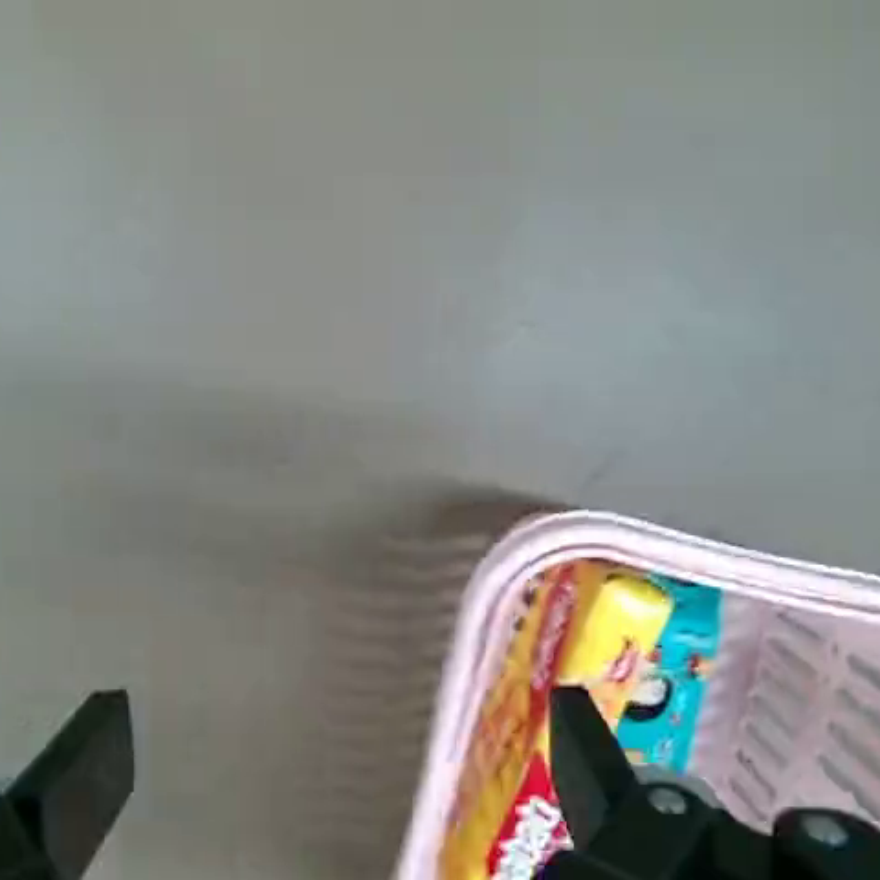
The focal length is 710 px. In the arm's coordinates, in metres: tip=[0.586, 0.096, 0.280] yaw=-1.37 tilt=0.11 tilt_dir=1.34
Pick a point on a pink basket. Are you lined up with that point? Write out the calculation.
Pink basket: at (836, 697)
Where the gripper would land: (419, 502)
Gap right in the picture: about 0.198 m
Gap up in the picture: about -0.078 m
Picture right, in the arm's axes = (cos(yaw), sin(yaw)) = (cos(-1.37), sin(-1.37)) = (0.199, -0.980)
Picture up, in the arm's axes = (-sin(yaw), cos(yaw)) = (0.980, 0.199)
Move = gap right * picture right + gap up * picture up = 0.198 * (0.199, -0.980) + (-0.078) * (0.980, 0.199) = (-0.037, -0.210) m
Goal = tip + move = (0.586, 0.096) + (-0.037, -0.210) = (0.549, -0.114) m
Distance to move = sqrt((-0.037)^2 + (-0.210)^2) = 0.213 m
Lined up (within 0.02 m)? 0.213 >= 0.02, so no
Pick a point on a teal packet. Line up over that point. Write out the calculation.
Teal packet: at (659, 725)
Where the gripper would land: (419, 502)
Gap right in the picture: about 0.132 m
Gap up in the picture: about -0.118 m
Picture right, in the arm's axes = (cos(yaw), sin(yaw)) = (cos(-1.37), sin(-1.37)) = (0.199, -0.980)
Picture up, in the arm's axes = (-sin(yaw), cos(yaw)) = (0.980, 0.199)
Move = gap right * picture right + gap up * picture up = 0.132 * (0.199, -0.980) + (-0.118) * (0.980, 0.199) = (-0.089, -0.153) m
Goal = tip + move = (0.586, 0.096) + (-0.089, -0.153) = (0.497, -0.057) m
Distance to move = sqrt((-0.089)^2 + (-0.153)^2) = 0.177 m
Lined up before the move (within 0.02 m)? 0.177 >= 0.02, so no
